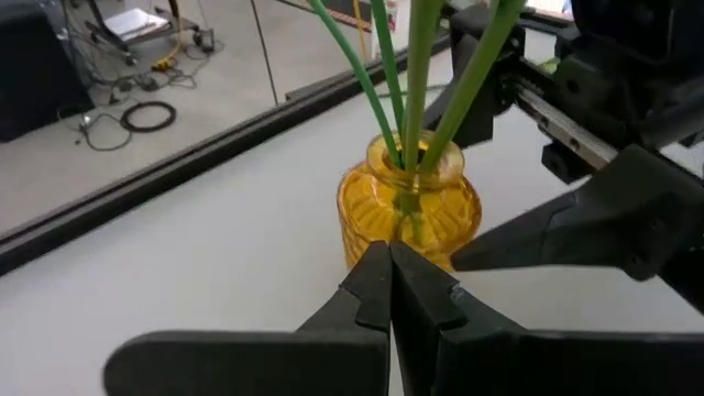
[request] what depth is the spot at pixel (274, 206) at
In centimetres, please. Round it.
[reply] About 27cm
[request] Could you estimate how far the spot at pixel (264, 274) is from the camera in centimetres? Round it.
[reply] About 23cm
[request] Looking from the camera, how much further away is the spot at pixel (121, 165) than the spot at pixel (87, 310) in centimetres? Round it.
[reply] About 144cm
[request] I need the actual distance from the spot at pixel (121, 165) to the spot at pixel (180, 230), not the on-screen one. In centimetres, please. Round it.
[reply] About 171cm
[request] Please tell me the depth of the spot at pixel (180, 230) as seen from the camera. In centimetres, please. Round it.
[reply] About 25cm
